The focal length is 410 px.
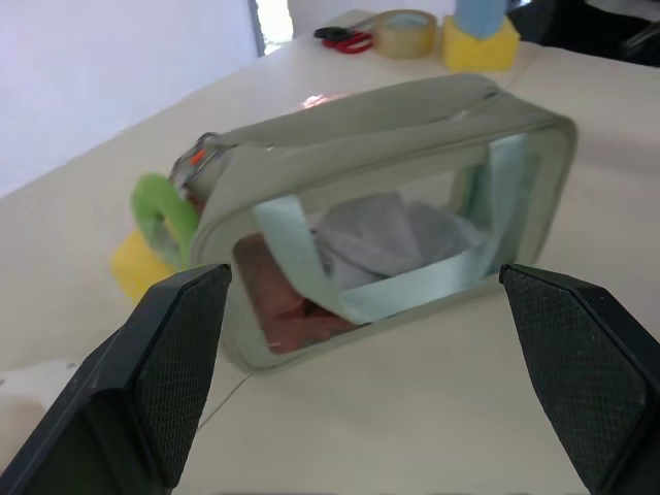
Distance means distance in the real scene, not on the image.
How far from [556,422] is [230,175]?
0.663 ft

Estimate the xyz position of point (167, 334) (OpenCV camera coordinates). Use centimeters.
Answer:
(-2.7, 1.4, 6.7)

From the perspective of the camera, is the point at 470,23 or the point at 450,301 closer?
the point at 450,301

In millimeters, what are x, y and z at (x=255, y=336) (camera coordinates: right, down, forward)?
(-50, 58, 272)

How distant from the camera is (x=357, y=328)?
12.75 inches

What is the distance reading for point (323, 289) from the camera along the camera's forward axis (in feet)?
0.830

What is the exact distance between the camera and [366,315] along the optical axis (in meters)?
0.293

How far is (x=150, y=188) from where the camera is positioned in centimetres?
25.8

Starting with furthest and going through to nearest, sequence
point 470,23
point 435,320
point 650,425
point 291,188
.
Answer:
point 470,23
point 435,320
point 291,188
point 650,425

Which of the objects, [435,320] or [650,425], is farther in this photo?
[435,320]

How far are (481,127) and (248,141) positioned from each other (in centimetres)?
14.7

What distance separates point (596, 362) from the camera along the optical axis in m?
0.067

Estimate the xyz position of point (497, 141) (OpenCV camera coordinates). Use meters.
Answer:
(0.099, -0.064, 0.240)

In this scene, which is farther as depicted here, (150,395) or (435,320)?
(435,320)

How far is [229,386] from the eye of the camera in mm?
299

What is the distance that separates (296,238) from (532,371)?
155mm

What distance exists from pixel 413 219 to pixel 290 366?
14.6cm

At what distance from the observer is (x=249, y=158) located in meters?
0.245

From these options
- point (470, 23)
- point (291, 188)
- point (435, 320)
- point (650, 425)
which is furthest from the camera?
point (470, 23)

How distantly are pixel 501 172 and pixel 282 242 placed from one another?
0.145 meters

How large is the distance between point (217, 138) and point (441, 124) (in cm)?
14.8

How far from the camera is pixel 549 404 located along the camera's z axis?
8.1cm

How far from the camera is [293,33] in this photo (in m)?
0.897
